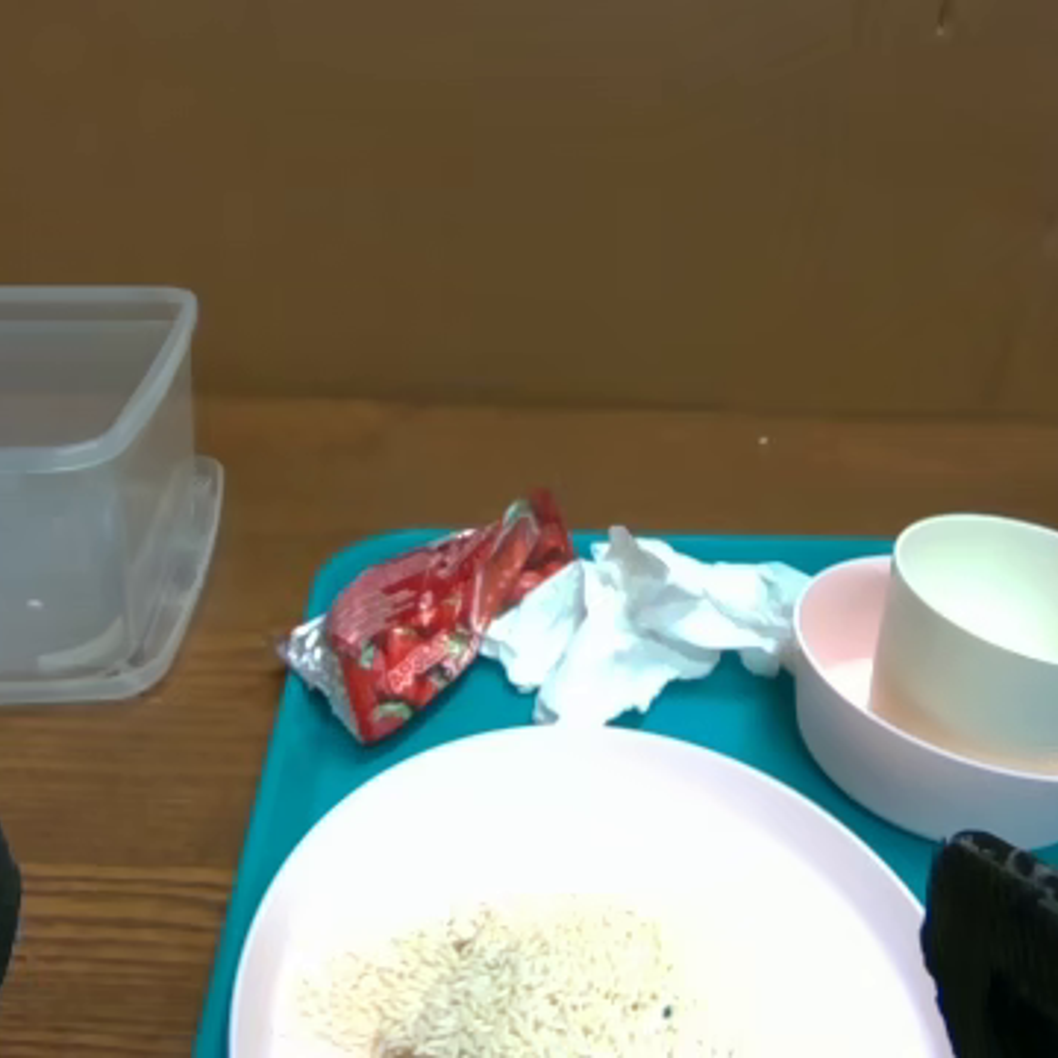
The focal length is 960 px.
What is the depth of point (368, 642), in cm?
35.1
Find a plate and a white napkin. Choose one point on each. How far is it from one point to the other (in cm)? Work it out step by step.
Plate: pixel (612, 812), depth ~ 30.4 cm
White napkin: pixel (627, 627), depth ~ 36.4 cm
Offset across the image ~ 5.5 cm
Depth offset = 36.4 - 30.4 = 6.0 cm
Straight-line distance = sqrt(offset across the image**2 + depth offset**2) = sqrt(5.5**2 + 6.0**2) = 8.1 cm
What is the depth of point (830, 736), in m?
0.317
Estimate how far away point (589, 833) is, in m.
0.299
